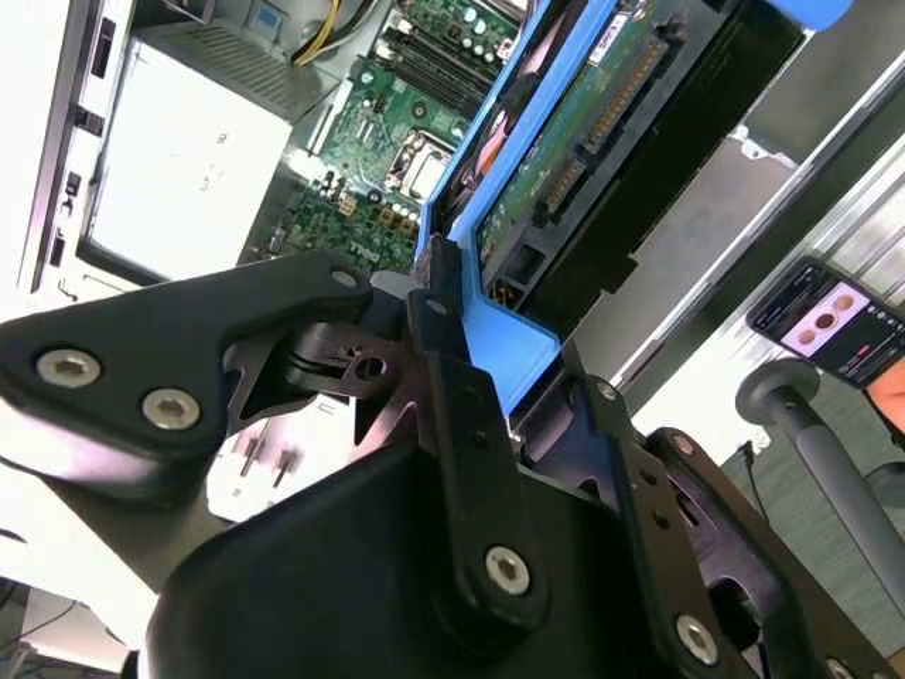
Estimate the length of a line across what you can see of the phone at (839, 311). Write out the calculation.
True size ≈ 8.1 cm
Endpoints: (808, 361), (856, 284)
Apparent size = sqrt((856 - 808)^2 + (361 - 284)^2) = 91 px
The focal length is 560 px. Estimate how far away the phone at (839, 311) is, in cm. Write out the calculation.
Distance from the camera = focal length * true size / apparent size = 560 * 8.1 / 91 = 49.8 cm
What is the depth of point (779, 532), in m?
1.919
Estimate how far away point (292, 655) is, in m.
0.053
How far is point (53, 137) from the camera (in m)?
0.266
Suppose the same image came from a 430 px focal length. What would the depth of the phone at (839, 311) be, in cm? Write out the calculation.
Distance from the camera = focal length * true size / apparent size = 430 * 8.1 / 91 = 38.3 cm
